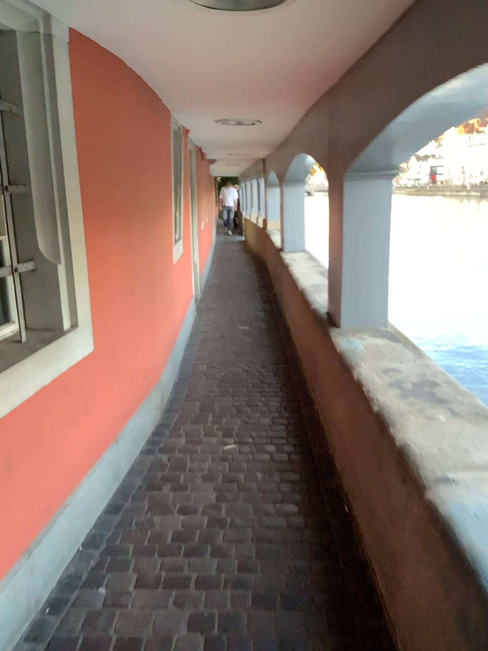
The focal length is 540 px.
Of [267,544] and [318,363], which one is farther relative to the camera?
[318,363]

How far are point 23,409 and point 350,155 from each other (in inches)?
74.8

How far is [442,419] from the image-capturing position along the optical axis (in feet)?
6.06

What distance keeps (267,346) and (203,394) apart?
1158 mm

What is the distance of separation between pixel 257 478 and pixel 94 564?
880 mm

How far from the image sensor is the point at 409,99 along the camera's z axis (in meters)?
1.67

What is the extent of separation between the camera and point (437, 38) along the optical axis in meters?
1.53

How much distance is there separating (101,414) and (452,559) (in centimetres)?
162

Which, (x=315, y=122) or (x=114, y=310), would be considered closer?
(x=114, y=310)

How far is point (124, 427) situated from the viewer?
270 centimetres

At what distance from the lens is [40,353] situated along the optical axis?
72.6 inches

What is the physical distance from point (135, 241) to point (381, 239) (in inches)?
52.4

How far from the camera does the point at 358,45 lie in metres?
2.14

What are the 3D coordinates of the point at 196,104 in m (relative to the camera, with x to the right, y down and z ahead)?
(-0.31, -1.41, 3.57)

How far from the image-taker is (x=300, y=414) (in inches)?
133

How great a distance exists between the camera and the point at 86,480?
224cm

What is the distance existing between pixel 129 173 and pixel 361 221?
1297 mm

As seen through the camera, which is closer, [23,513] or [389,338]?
[23,513]

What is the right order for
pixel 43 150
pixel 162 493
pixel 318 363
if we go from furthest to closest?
pixel 318 363 > pixel 162 493 > pixel 43 150

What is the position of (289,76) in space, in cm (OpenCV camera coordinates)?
(24, -122, 271)

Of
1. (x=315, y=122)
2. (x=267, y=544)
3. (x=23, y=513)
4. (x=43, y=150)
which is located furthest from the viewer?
(x=315, y=122)

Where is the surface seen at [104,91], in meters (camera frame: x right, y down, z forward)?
(-0.60, -0.98, 2.33)

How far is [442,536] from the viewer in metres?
1.28
